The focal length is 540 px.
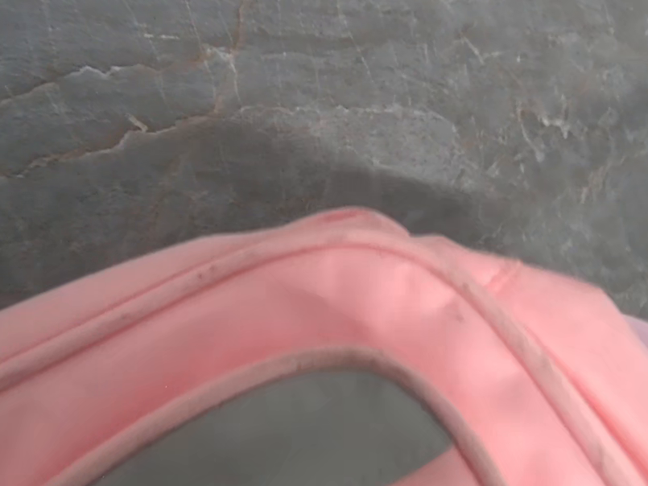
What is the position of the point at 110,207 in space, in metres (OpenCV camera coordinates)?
(-0.064, -0.010, 0.166)

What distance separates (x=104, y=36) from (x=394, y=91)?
111mm

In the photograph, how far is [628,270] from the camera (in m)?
0.274

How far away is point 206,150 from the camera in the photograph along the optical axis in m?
0.184

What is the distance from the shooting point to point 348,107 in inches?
8.38

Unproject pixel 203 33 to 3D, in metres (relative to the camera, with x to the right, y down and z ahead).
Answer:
(-0.042, -0.069, 0.191)

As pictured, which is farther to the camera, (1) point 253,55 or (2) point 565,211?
(2) point 565,211

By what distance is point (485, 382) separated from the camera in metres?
0.137

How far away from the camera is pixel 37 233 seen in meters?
0.156

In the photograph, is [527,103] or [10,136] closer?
[10,136]

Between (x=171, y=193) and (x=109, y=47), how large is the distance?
0.158 ft

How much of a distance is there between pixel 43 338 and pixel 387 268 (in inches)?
3.38

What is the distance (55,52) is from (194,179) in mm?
54

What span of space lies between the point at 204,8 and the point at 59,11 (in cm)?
4.7

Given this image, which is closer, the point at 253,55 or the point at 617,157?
the point at 253,55

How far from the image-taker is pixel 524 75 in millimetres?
265

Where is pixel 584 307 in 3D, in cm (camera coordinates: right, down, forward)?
(8.2, 1.9, 16.7)

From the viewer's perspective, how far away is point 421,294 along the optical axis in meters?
0.140

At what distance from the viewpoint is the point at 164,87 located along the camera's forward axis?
7.11 inches

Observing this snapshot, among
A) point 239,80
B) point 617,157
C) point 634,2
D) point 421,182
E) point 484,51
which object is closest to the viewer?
point 239,80

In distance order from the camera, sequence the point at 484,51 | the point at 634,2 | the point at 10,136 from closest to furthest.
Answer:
the point at 10,136 < the point at 484,51 < the point at 634,2

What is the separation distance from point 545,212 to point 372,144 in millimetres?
97

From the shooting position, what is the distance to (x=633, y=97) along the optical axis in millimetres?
304
